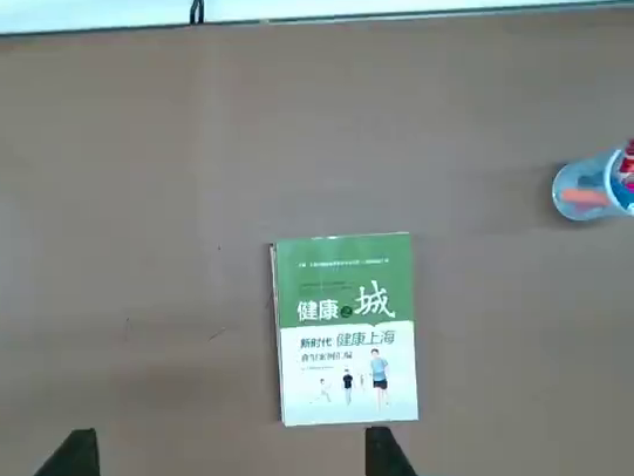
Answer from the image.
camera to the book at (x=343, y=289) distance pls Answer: 58.2 cm.
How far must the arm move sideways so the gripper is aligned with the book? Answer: Right: 11.4 cm.
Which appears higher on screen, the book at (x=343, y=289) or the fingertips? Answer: The book at (x=343, y=289).
